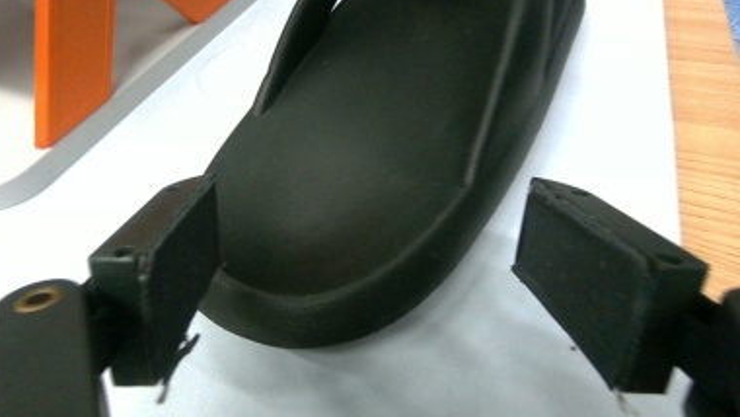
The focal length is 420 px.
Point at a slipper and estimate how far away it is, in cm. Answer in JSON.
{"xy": [369, 158], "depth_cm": 14.1}
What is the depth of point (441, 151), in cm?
13.9
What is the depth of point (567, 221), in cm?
8.0
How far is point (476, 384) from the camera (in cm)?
11.1
